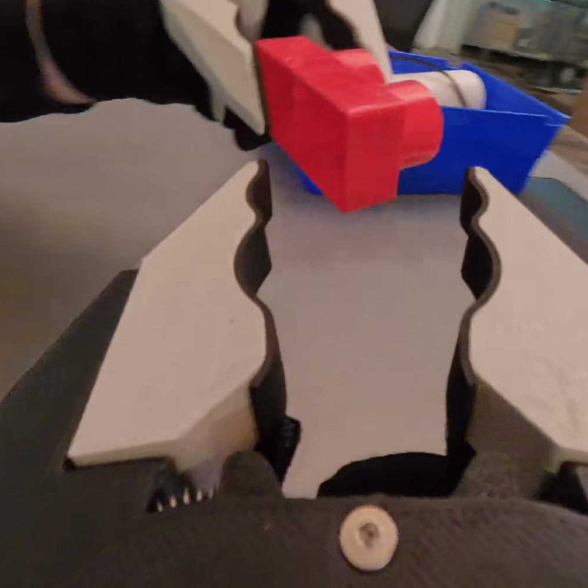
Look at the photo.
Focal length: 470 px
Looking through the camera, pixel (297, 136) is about 140 mm away.
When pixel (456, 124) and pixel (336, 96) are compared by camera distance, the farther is pixel (456, 124).
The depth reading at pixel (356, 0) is 173 mm.
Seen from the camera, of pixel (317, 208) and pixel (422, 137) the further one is pixel (317, 208).
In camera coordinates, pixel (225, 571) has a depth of 54 mm.
